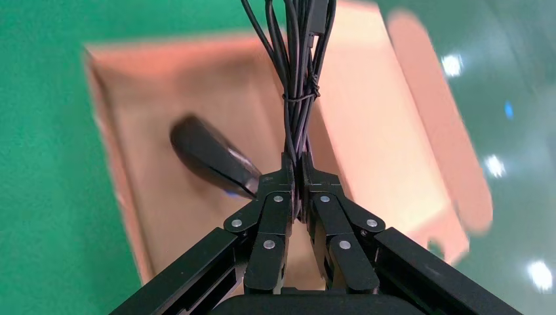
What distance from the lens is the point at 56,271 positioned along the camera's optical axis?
0.207 meters

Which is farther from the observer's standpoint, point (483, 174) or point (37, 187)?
point (483, 174)

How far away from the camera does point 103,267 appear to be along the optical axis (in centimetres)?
21.9

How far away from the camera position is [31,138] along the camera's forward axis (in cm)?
21.8

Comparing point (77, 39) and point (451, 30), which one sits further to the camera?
point (451, 30)

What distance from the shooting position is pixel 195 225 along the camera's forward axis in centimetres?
25.0

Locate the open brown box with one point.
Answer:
[387,125]

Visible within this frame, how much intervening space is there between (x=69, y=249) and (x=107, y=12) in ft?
0.681

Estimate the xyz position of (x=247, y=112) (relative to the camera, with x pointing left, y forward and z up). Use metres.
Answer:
(0.033, 0.291, 0.049)

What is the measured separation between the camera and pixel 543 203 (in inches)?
18.23

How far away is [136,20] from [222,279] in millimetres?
273

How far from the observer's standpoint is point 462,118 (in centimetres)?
42.8

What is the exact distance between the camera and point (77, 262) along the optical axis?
0.700ft

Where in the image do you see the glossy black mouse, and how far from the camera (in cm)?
(213,157), 24.4 cm

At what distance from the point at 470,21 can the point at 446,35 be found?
0.086 metres

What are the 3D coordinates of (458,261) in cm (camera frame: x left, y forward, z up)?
(-22.9, 36.3, -12.9)

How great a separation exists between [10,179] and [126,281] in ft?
0.370

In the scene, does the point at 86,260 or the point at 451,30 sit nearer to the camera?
the point at 86,260

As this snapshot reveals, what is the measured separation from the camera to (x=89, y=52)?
247mm
